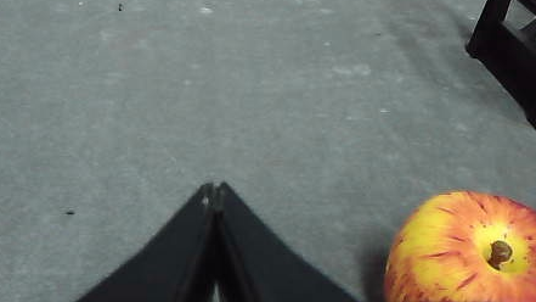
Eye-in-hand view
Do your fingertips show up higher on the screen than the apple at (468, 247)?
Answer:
Yes.
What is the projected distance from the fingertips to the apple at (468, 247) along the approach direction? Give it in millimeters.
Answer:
55 millimeters along the approach axis.
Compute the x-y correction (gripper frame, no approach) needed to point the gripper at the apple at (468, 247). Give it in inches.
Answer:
Go 3.7 inches right and 2.1 inches down.
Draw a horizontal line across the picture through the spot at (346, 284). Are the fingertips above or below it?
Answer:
The fingertips appear above the spot at (346, 284) in the picture.
